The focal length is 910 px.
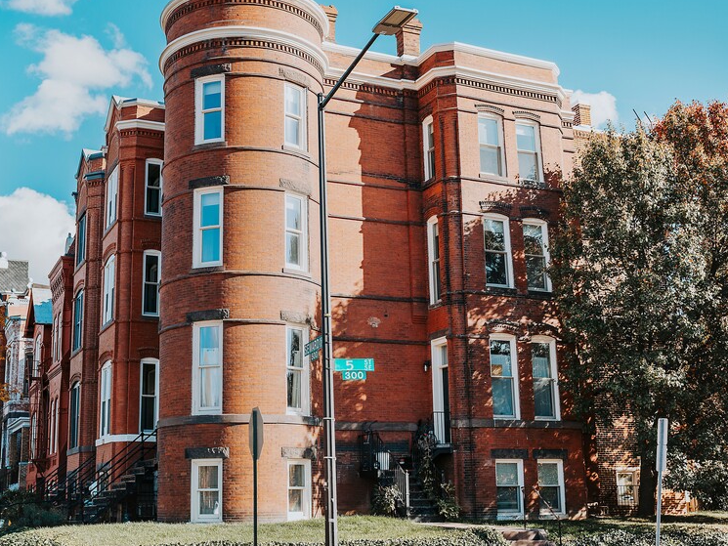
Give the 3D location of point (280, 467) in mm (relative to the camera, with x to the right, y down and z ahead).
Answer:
(-1951, 4562, 21167)

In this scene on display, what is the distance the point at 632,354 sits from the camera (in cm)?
2209

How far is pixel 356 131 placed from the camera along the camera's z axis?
85.8ft

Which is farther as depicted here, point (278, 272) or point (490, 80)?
point (490, 80)

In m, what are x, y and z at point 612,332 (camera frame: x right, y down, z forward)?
(6.14, 1.48, 22.76)

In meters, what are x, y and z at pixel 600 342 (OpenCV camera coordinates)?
(5.84, 1.72, 22.73)

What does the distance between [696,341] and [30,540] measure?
15.8 m

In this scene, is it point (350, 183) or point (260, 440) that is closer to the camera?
point (260, 440)

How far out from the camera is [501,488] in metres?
23.9

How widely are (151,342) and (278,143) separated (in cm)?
780

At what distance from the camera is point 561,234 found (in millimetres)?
24463

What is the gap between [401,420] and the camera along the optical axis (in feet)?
81.1

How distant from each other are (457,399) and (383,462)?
2600 millimetres

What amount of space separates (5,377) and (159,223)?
101ft

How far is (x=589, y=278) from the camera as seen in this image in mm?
23231

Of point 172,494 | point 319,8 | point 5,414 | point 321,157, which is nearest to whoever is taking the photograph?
point 321,157

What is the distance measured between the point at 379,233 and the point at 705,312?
344 inches

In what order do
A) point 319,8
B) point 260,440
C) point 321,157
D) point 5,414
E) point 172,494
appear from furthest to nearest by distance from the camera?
point 5,414 → point 319,8 → point 172,494 → point 321,157 → point 260,440

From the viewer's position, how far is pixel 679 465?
2136cm

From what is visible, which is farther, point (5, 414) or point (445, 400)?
point (5, 414)

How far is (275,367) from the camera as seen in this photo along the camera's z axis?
21.6m

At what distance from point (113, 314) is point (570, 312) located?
13.4 m

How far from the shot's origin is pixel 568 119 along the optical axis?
29.7 meters
